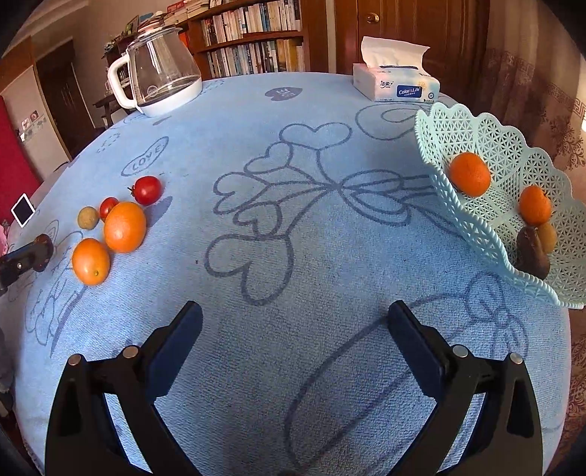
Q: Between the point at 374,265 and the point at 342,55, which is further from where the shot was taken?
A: The point at 342,55
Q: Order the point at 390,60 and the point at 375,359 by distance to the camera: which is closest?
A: The point at 375,359
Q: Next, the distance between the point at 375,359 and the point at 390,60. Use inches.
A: About 16.0 in
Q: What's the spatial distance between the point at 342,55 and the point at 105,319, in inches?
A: About 56.6 in
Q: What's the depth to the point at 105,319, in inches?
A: About 4.8 in
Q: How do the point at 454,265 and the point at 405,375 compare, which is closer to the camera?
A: The point at 405,375
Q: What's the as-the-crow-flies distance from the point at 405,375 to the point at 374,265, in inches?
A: About 2.7 in
